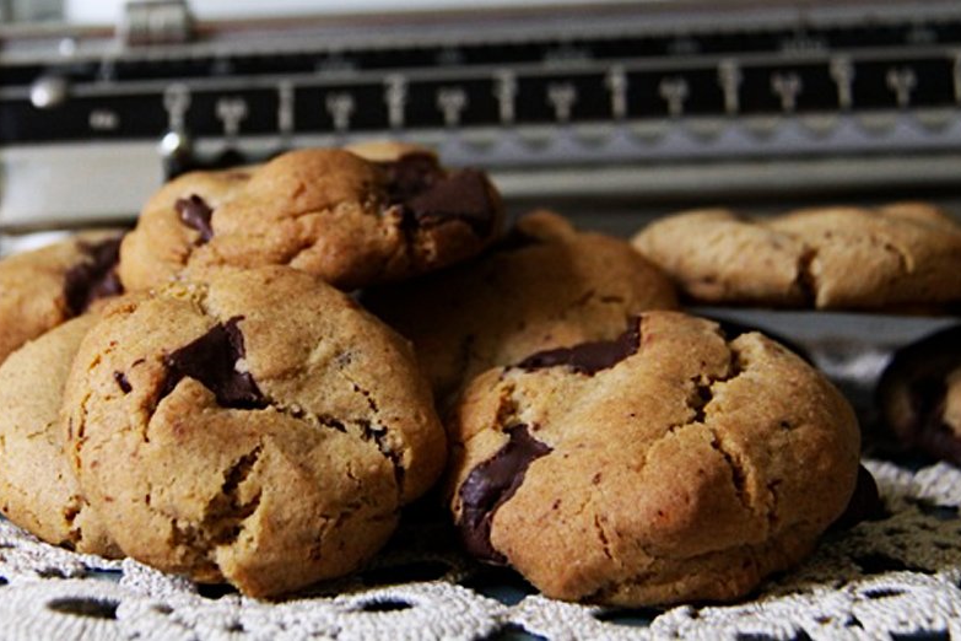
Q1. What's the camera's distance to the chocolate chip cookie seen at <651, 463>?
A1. Close to 40.4 cm.

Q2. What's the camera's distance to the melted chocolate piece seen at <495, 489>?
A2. Close to 41.7 cm.

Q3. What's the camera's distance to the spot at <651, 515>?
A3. Close to 39.9 cm.

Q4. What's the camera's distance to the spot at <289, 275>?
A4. Close to 43.7 cm.

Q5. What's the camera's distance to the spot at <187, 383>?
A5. Close to 41.2 cm.

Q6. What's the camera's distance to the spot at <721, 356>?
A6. Close to 43.4 cm.

